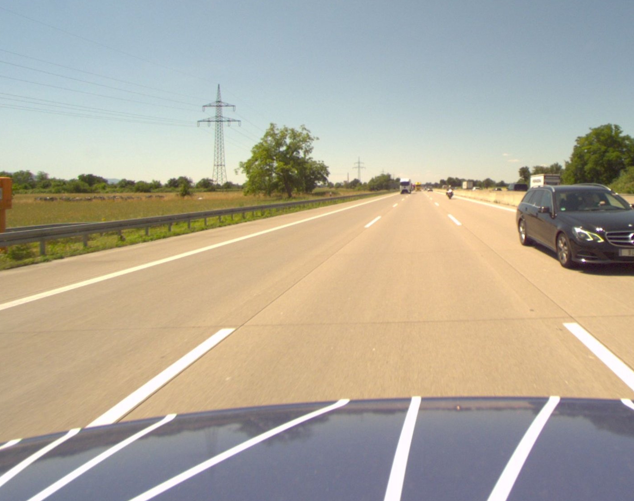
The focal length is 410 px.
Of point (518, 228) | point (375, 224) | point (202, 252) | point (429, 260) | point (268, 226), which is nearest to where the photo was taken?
point (429, 260)

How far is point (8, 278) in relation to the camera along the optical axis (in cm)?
1057

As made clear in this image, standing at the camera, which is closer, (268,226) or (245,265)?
(245,265)

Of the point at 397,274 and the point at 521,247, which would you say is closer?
the point at 397,274

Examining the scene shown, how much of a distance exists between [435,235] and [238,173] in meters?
59.0

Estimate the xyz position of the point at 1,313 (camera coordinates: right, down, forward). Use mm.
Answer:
(-4442, 823, 7530)

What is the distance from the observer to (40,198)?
67589 mm

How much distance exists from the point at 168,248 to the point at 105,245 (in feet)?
8.96

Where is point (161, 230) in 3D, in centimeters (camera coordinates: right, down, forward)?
(-622, -96, 1944)

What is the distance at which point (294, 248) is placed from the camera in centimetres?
1221

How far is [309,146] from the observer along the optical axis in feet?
222

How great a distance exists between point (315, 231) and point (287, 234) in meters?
1.11

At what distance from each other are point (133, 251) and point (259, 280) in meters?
7.07

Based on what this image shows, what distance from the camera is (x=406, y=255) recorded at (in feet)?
32.1

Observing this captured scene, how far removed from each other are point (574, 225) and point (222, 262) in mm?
8499

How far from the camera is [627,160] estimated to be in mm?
60687

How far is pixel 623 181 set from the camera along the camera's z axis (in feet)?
177

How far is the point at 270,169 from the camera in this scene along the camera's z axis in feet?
213

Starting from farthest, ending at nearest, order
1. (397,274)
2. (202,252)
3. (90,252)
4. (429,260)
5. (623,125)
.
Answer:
(623,125) > (90,252) > (202,252) > (429,260) > (397,274)

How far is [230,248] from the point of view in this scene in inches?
518

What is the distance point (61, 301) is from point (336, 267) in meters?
4.54

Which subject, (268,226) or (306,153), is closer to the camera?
(268,226)

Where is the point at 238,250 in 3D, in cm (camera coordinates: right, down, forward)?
(-206, -6, 1267)
